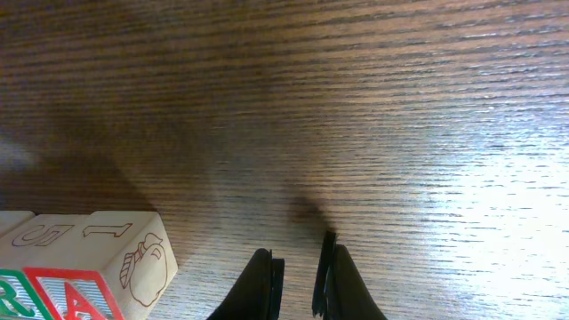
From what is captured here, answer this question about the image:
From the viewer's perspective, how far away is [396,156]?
0.08 meters

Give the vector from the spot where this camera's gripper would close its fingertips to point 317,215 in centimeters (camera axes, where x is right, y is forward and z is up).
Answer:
(1.2, 0.2, 1.6)

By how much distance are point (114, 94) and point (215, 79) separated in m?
0.04

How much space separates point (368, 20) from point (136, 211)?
0.10 metres

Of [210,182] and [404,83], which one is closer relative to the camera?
[404,83]

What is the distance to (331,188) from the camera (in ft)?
0.30

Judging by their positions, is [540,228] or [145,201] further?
[145,201]

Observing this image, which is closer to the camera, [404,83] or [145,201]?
[404,83]

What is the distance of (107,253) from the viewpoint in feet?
0.30

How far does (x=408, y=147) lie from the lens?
3.24 inches

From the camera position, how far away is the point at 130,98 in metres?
0.09

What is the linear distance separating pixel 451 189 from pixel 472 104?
1.01 inches

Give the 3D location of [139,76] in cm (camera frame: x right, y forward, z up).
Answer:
(-4.4, 8.9, 2.6)

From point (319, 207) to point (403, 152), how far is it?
0.103 ft

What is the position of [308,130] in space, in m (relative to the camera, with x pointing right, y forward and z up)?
(0.008, 0.086, 0.009)

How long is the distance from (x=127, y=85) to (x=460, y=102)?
9.7cm

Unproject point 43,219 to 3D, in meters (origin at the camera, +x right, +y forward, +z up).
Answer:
(-0.099, 0.118, -0.025)

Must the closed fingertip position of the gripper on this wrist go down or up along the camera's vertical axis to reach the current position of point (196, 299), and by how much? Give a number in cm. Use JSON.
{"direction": "down", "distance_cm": 2.7}

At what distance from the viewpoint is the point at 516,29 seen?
67 mm

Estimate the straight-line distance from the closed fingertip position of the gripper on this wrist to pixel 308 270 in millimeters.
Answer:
24

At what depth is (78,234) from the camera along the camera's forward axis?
0.10 metres

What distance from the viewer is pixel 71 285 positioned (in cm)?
8.9

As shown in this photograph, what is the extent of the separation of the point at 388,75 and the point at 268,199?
0.176 feet

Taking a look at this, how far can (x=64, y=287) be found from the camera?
90mm

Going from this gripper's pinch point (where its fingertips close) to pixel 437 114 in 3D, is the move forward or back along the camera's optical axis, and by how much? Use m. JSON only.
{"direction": "back", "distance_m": 0.017}
